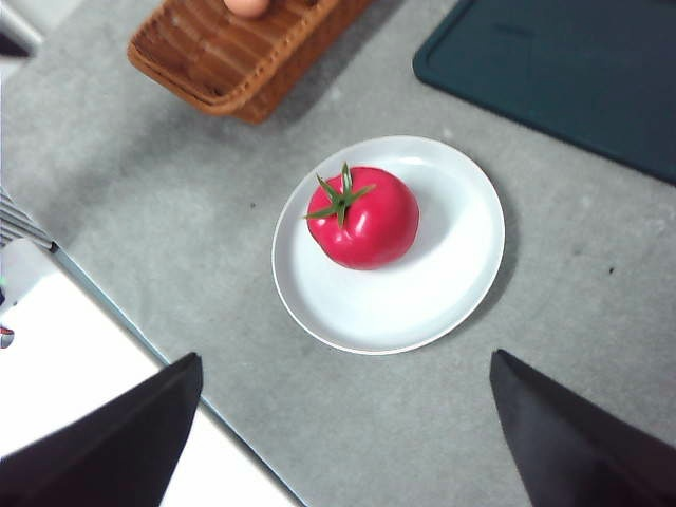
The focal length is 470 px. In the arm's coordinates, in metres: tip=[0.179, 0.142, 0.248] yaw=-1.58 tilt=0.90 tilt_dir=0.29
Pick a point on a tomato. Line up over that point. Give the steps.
Tomato: at (364, 219)
Spot straight below the gripper: (465, 449)
Gap right in the picture ≈ -0.045 m
Gap up in the picture ≈ 0.144 m
Picture right, in the arm's axes = (cos(yaw), sin(yaw)) = (cos(-1.58), sin(-1.58)) = (-0.009, -1.000)
Picture up, in the arm's axes = (-sin(yaw), cos(yaw)) = (1.000, -0.009)
Move = gap right * picture right + gap up * picture up = -0.045 * (-0.009, -1.000) + 0.144 * (1.000, -0.009) = (0.144, 0.044) m
Target = tip + move = (0.179, 0.142) + (0.144, 0.044) = (0.323, 0.186) m
Distance to move = sqrt(0.144^2 + 0.044^2) = 0.151 m
Lined up already (within 0.02 m)? 0.151 >= 0.02, so no
